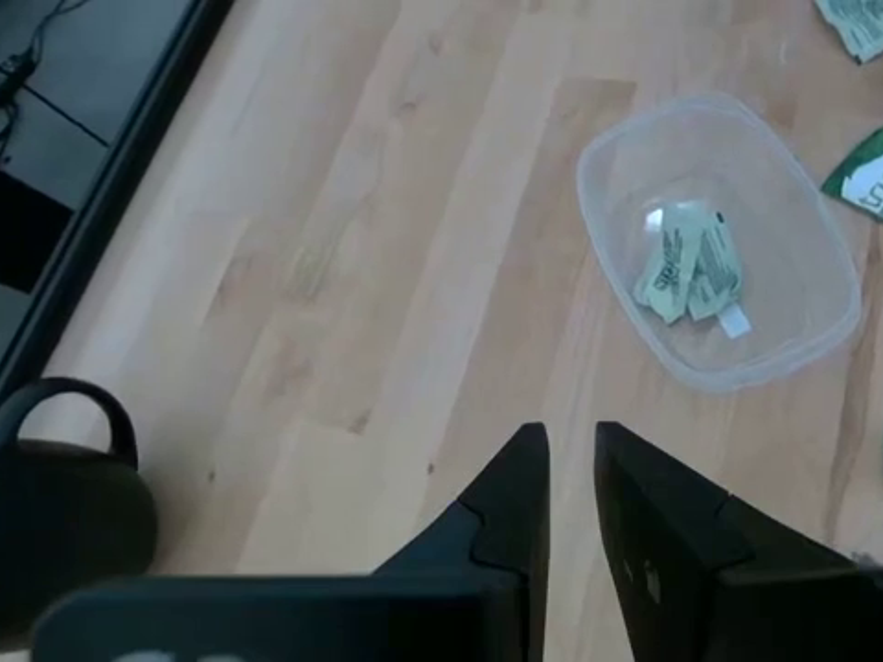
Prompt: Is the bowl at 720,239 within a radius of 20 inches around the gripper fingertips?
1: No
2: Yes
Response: 2

